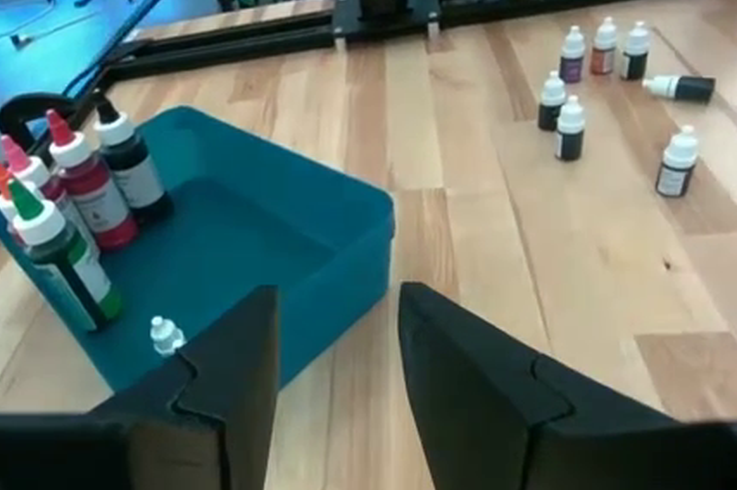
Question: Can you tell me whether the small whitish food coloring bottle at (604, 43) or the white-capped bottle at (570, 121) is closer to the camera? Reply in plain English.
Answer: Should be the white-capped bottle.

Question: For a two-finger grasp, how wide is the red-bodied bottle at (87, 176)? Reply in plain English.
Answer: 3.3 centimetres or so.

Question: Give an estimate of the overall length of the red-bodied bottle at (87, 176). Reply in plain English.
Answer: I'd guess 11.5 centimetres.

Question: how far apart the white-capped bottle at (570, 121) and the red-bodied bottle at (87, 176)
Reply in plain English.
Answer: 35.5 centimetres or so.

